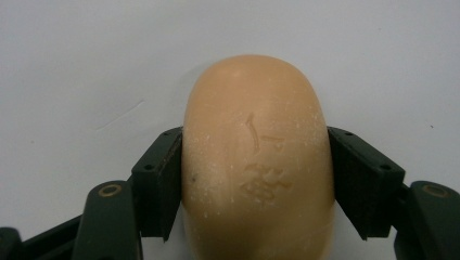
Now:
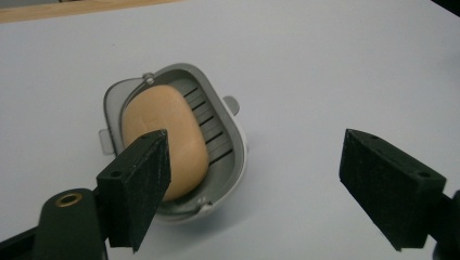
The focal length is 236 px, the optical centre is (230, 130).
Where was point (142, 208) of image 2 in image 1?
on the gripper
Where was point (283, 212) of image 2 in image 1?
out of view
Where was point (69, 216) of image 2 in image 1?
on the gripper
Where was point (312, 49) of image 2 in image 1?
out of view
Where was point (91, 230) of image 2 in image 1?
on the gripper
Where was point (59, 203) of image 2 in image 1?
on the gripper
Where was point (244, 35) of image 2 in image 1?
out of view
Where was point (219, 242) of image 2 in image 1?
out of view
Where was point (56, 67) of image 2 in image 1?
out of view
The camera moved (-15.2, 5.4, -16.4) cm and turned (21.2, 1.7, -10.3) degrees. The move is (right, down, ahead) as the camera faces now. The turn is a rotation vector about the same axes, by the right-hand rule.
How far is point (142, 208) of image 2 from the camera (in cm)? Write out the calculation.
In image 1: it moves with the camera, so can't triangulate
Depth ≈ 7.5 cm
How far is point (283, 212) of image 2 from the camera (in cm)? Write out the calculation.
In image 1: out of view, so can't triangulate
Depth ≈ 19.7 cm
